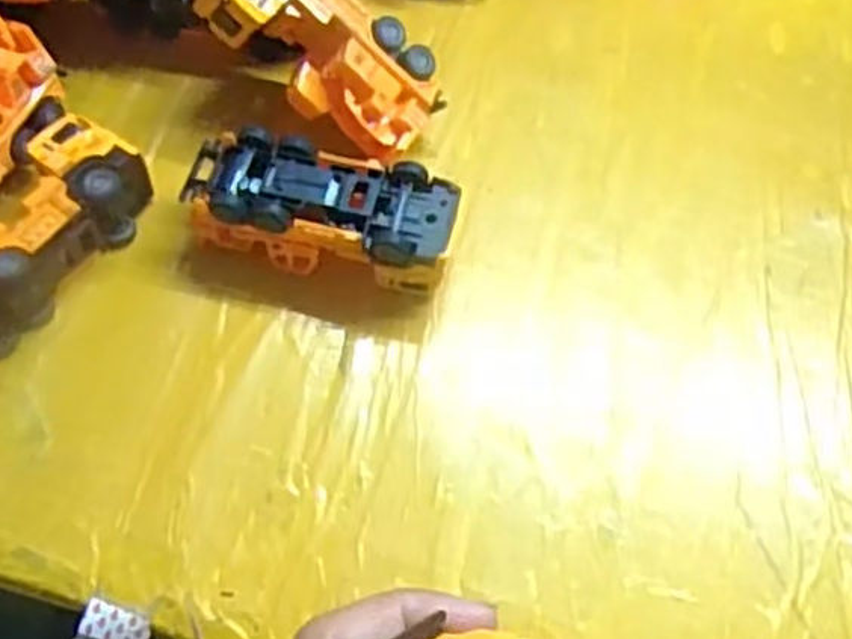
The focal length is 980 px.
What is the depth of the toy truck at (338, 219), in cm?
38.5
